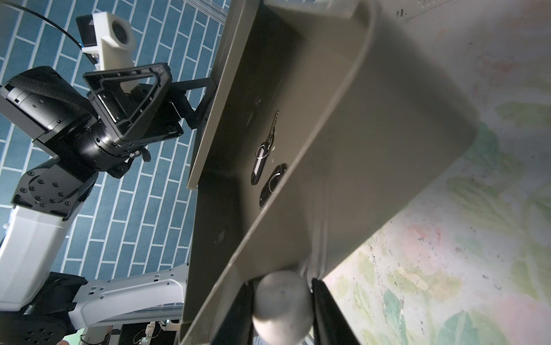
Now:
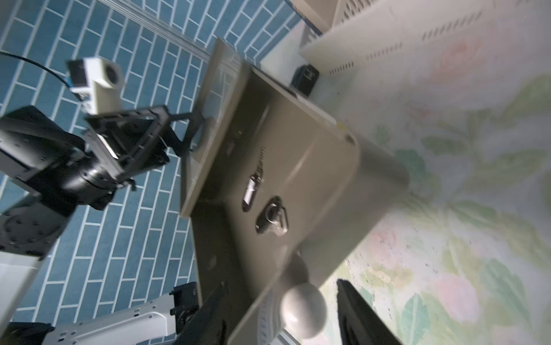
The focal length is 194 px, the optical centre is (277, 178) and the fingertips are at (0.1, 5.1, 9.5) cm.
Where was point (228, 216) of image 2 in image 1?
[239, 192]
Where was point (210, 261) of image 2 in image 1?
[219, 234]
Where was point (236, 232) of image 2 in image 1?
[244, 208]
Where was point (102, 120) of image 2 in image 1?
[101, 79]
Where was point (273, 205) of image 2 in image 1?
[277, 174]
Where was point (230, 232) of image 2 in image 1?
[237, 209]
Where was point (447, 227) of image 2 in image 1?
[525, 230]
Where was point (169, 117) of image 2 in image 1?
[169, 77]
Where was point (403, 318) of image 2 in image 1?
[441, 338]
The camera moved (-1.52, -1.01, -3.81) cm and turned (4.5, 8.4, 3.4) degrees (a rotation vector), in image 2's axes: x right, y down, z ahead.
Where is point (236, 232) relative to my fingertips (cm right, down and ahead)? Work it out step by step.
Same point in image 1: (244, 208)
Lens distortion: small
With the camera's turn undone = (244, 208) rotated by (-4.5, -8.4, -3.4) degrees = (215, 228)
Shift in x = 215 - 236 = -21 px
Pixels from centre = 215 - 277 = -62 px
Depth = (focal length * move right - pixels from centre * move ahead) / shift = (194 * (-1.52) - (-62) * (-3.81)) / (-21) = (-294.88 - 236.22) / (-21) = -531.1 / (-21) = 25.3 cm
Right of the camera: about -5.4 cm
Down from the camera: about 6.5 cm
From the fingertips = (right, down, depth) - fingertips = (-5.4, 6.5, 25.3) - (0.1, 5.1, 9.5) = (-5.5, 1.4, 15.8) cm
Between the fingers? no
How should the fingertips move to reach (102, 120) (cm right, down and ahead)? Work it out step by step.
Same point in image 1: (101, 79)
Lens distortion: small
With the camera's turn undone = (101, 79) rotated by (-4.5, -8.4, -3.4) degrees = (43, 96)
Shift in x = 43 - 102 = -59 px
Pixels from centre = 43 - 277 = -234 px
Depth = (focal length * move right - pixels from centre * move ahead) / shift = (194 * (-1.52) - (-234) * (-3.81)) / (-59) = (-294.88 - 891.54) / (-59) = -1186.42 / (-59) = 20.1 cm
Right of the camera: about -18.3 cm
Down from the camera: about -5.7 cm
From the fingertips = (right, down, depth) - fingertips = (-18.3, -5.7, 20.1) - (0.1, 5.1, 9.5) = (-18.4, -10.8, 10.6) cm
Between the fingers? no
